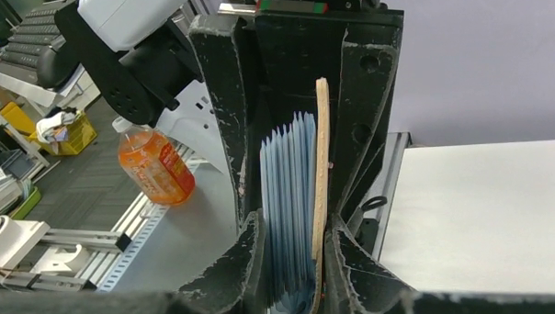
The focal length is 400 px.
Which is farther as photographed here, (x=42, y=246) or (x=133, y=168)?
(x=42, y=246)

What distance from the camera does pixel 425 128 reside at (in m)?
0.704

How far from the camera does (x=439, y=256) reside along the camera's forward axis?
50.8 cm

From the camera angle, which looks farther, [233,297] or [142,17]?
[142,17]

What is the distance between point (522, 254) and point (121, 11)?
1.672 feet

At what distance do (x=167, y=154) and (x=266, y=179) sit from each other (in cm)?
67.6

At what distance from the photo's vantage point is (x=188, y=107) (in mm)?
417

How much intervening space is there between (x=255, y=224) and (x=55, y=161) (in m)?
3.889

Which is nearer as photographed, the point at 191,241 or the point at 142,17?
the point at 142,17

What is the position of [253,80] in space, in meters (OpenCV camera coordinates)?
(-0.011, -0.035, 0.187)

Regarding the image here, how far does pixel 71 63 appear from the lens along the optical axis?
1.793 feet

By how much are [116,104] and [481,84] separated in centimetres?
52.4

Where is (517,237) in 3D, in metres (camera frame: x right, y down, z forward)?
(0.308, 0.103, 0.483)

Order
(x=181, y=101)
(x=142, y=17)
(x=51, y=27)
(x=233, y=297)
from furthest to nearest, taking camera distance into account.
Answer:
(x=51, y=27) > (x=181, y=101) > (x=142, y=17) > (x=233, y=297)

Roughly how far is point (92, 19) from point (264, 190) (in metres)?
0.315

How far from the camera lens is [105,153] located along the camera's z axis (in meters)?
3.246

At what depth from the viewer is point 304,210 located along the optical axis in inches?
5.00

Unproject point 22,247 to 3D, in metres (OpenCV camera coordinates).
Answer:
(-0.543, 0.194, 0.870)

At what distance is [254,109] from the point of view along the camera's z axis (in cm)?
19.3

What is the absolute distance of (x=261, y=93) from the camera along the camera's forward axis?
19.7 cm

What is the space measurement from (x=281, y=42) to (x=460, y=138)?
610 millimetres

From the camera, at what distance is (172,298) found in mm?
35

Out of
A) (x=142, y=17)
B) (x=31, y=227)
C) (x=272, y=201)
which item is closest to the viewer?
(x=272, y=201)
